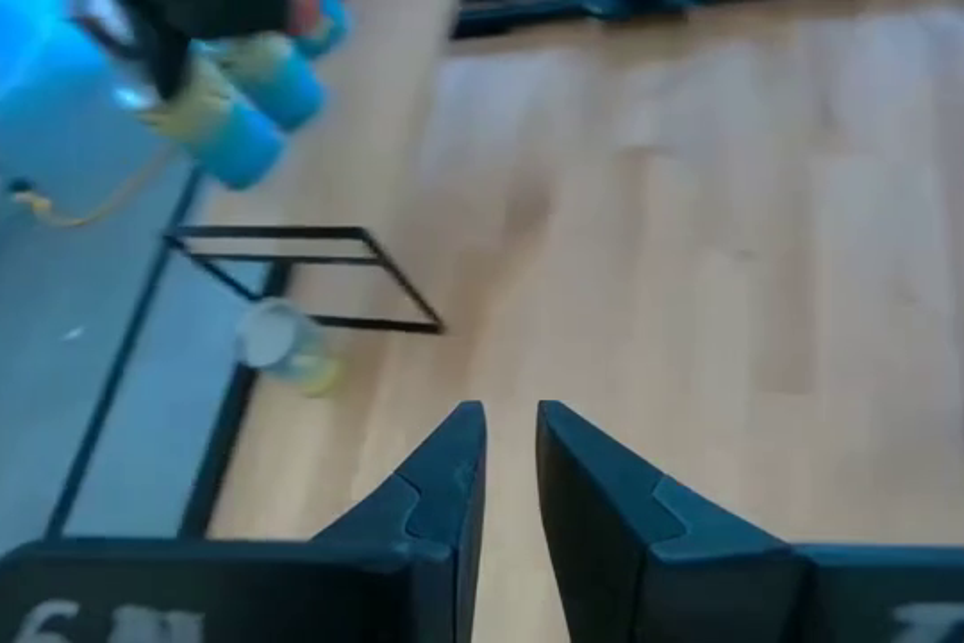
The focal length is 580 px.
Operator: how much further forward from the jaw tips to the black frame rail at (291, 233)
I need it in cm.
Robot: 34.4 cm.
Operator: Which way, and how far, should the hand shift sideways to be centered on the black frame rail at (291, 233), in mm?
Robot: Around 135 mm left.
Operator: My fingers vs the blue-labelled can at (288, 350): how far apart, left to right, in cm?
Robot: From here, 15.6 cm left.
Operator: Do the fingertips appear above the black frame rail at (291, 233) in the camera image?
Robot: No.
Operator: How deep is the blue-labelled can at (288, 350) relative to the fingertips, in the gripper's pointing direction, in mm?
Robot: Looks like 373 mm.
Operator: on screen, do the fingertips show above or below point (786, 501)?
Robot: The fingertips appear above point (786, 501) in the photo.
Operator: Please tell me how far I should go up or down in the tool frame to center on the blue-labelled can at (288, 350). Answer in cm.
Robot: It's 13.7 cm down.
